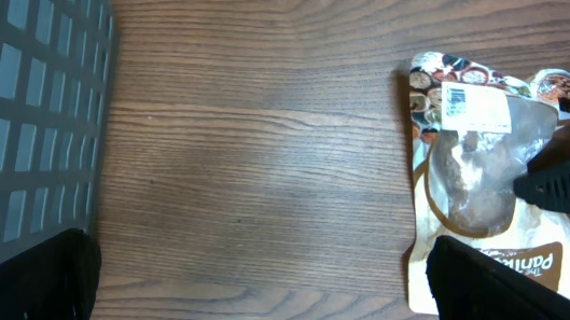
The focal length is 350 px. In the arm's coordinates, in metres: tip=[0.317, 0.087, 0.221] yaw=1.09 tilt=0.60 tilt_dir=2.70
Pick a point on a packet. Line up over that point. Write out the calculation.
Packet: pixel (489, 115)
Where the gripper would land: (266, 198)
Gap right in the picture ≈ 0.195 m
Gap up in the picture ≈ 0.074 m
Picture right, in the arm's axes = (cos(yaw), sin(yaw)) = (cos(1.09), sin(1.09)) = (0.462, 0.887)
Picture up, in the arm's axes = (-sin(yaw), cos(yaw)) = (-0.887, 0.462)
Move = gap right * picture right + gap up * picture up = 0.195 * (0.462, 0.887) + 0.074 * (-0.887, 0.462) = (0.024, 0.207) m
Target = tip + move = (0.317, 0.087) + (0.024, 0.207) = (0.341, 0.294) m
Length of the move = sqrt(0.024^2 + 0.207^2) = 0.208 m
Lined up already (within 0.02 m)? 0.208 >= 0.02, so no
